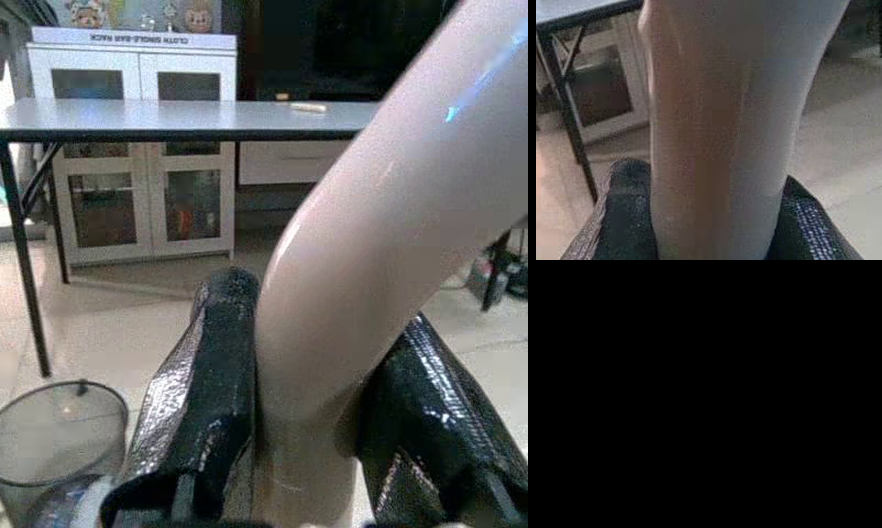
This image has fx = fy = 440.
Between the surface at 560,84 and the surface at 636,237, the nearer to the camera turns out to be the surface at 636,237.
Between the surface at 617,232 and the surface at 623,52, the nearer to the camera turns out to be the surface at 617,232.
The camera depth at the surface at 802,254 is 2.5 inches.
The Euclidean distance from the surface at 623,52 to the surface at 636,237 measures 57.5 inches.
Measured from the camera, the surface at 809,249 is 2.6 inches away.
The depth of the surface at 800,247 is 2.6 inches.
As the crow flies, the surface at 800,247 to the surface at 617,232 is 1.1 inches.
